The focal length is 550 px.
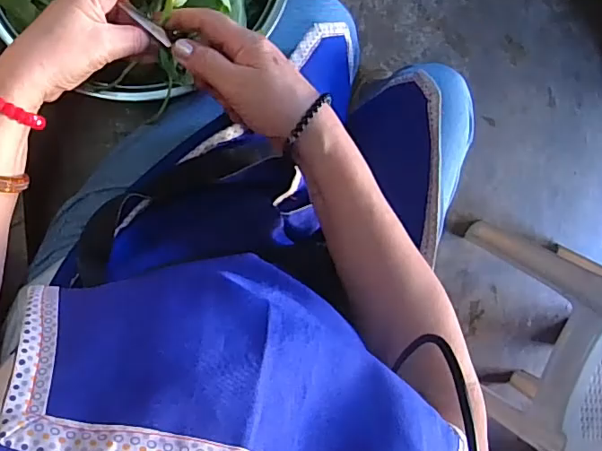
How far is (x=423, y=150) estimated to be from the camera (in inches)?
20.87

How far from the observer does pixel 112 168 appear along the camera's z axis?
0.465 m

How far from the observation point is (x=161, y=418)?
187mm

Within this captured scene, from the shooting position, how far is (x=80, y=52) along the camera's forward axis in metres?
0.334

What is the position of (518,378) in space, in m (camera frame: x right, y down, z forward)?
(0.597, 0.391, 1.322)

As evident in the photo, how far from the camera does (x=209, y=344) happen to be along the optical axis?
0.215 metres

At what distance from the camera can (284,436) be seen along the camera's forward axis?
0.709 feet

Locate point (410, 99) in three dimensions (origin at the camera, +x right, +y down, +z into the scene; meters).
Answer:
(0.115, -0.118, 0.538)

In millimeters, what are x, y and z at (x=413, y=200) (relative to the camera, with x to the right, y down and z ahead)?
(114, -21, 540)

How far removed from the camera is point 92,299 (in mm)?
231

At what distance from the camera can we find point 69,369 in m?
0.194

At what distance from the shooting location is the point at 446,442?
271 millimetres
